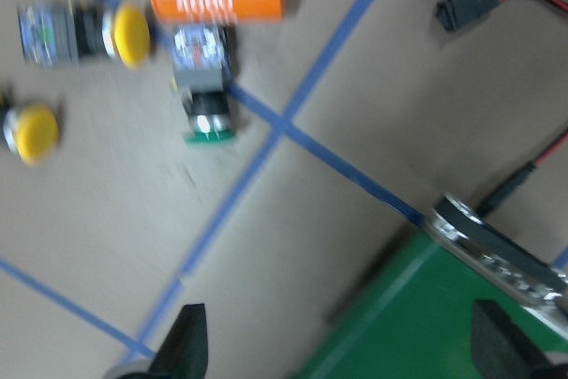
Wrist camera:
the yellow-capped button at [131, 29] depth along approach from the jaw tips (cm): 14
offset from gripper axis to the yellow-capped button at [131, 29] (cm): left by 13 and up by 13
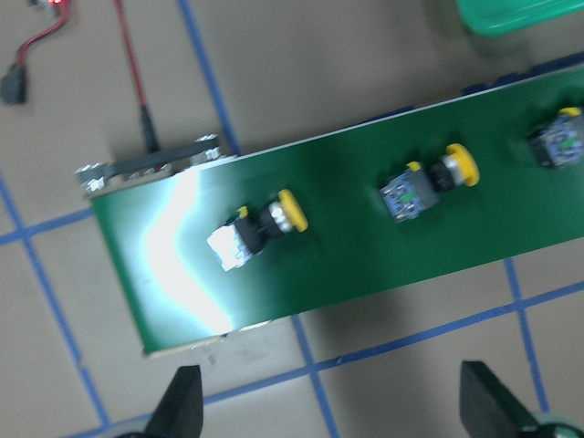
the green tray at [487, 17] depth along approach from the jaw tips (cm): 27
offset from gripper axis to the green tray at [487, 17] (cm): right by 17 and up by 22
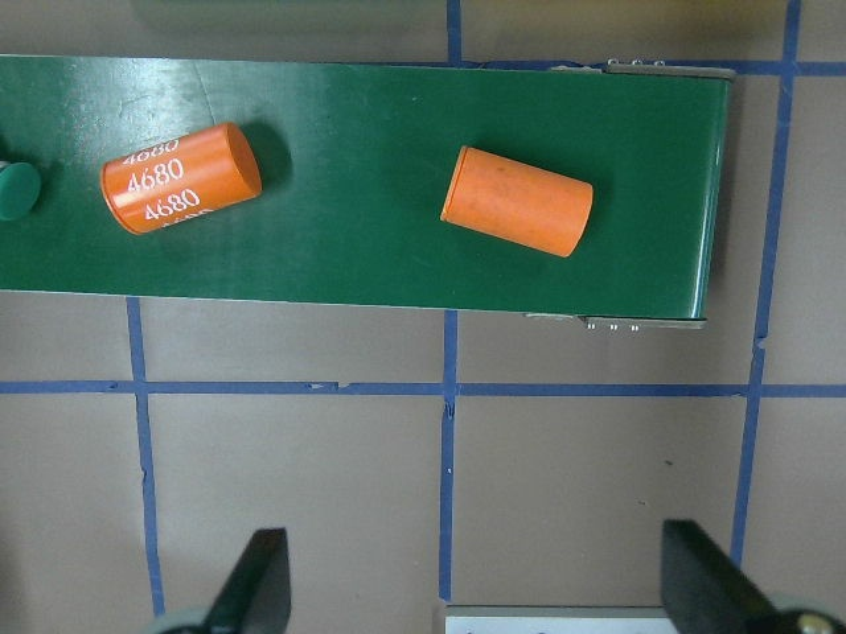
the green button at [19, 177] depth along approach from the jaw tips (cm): 24
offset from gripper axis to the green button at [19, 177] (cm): left by 27 and up by 12
